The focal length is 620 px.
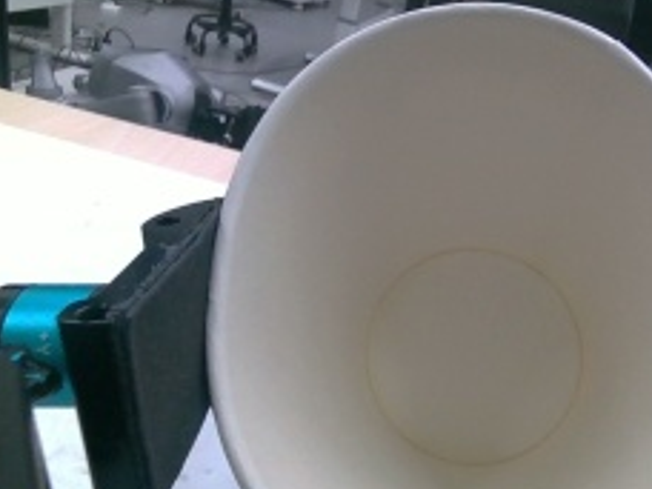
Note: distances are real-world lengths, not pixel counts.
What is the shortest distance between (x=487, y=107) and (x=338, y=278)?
0.036 metres

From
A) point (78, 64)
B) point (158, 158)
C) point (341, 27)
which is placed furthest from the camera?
point (341, 27)

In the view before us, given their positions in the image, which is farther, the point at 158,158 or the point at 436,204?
the point at 158,158

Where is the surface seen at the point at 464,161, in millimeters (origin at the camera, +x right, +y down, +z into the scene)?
(22, -13, 98)

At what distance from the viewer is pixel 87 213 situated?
439 mm

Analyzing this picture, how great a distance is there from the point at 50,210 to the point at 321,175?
383 mm

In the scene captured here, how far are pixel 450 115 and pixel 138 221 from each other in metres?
0.376

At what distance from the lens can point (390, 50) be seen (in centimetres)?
9.0

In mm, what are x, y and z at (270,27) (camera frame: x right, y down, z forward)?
(-333, -1344, 3866)

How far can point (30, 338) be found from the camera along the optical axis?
0.253 ft

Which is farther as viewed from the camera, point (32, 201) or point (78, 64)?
point (78, 64)

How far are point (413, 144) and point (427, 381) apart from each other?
0.130ft

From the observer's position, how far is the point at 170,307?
0.079 meters

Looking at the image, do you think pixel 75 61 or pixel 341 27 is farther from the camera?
pixel 341 27

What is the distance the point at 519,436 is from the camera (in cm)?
9.9

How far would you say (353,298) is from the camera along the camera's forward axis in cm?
10.2

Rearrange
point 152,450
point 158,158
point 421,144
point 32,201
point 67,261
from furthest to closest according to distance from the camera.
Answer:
point 158,158 → point 32,201 → point 67,261 → point 421,144 → point 152,450

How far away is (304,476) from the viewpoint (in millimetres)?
87

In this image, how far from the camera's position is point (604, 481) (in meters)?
0.085

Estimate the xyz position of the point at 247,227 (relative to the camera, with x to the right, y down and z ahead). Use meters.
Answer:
(-0.011, -0.002, 0.090)

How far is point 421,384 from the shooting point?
0.341 feet
